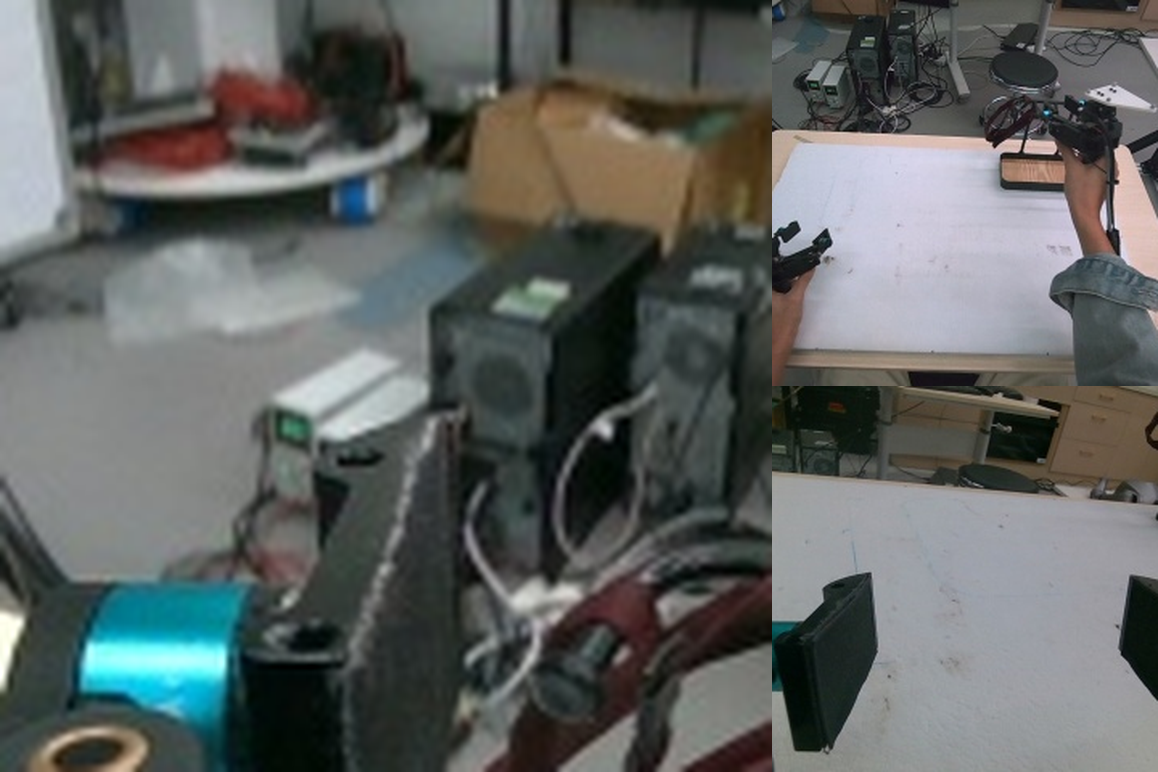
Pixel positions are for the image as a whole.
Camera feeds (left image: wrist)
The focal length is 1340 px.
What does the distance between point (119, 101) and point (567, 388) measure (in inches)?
70.84

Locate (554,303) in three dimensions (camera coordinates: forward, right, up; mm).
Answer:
(1644, 212, 101)

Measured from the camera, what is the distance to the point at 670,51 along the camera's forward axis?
323.7 cm

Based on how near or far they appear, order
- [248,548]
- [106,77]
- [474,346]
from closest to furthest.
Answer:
[474,346] < [248,548] < [106,77]

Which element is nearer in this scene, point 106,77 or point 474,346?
point 474,346

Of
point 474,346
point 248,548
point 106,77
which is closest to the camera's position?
point 474,346

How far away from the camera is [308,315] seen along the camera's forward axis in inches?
102.19

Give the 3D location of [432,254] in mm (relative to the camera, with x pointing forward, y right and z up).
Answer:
(2886, 109, 279)

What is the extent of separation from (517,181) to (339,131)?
55.0 centimetres

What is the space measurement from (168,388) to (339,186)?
898 mm

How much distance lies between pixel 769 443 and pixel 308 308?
0.991 metres

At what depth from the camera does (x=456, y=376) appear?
5.458 ft

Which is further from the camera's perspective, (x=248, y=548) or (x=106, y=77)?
(x=106, y=77)

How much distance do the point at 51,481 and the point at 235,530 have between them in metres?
0.323

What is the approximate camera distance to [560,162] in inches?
105.47

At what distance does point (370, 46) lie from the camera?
3.351 metres

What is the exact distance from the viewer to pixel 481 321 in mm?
1615

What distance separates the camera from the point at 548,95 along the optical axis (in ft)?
9.618

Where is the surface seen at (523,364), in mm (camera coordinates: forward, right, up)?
(1608, 171, 25)

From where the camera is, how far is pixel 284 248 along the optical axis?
2.917 m

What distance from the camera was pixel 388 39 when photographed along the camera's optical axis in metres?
3.370

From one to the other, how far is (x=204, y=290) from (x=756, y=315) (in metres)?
1.253
